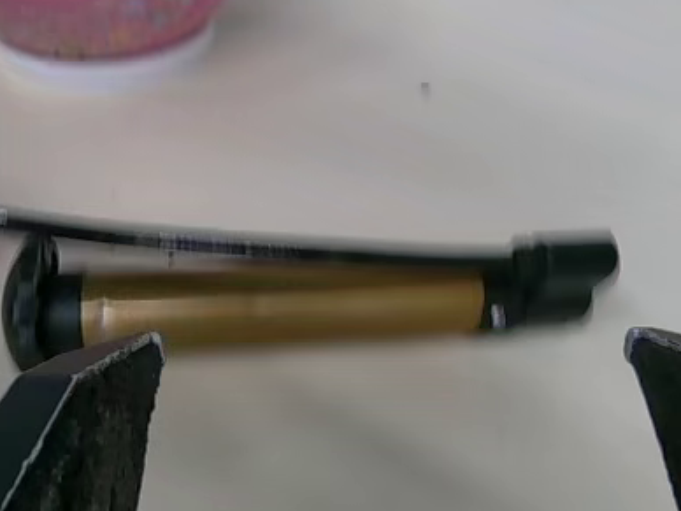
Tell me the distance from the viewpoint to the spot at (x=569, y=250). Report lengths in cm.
20 cm or so.
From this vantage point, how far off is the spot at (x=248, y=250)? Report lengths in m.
Maybe 0.19 m.
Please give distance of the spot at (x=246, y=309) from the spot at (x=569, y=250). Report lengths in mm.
Approximately 94 mm.
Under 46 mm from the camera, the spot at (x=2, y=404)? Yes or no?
No.
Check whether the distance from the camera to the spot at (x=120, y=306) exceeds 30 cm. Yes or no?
No.
